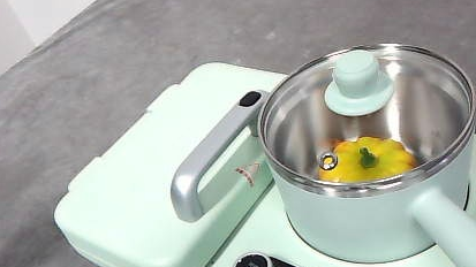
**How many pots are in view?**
One

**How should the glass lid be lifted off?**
Straight up by its knob

**how long the lid at (x=360, y=78) is in centimetres? Digits only.**
15.5

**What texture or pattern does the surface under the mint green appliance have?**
Mottled grey

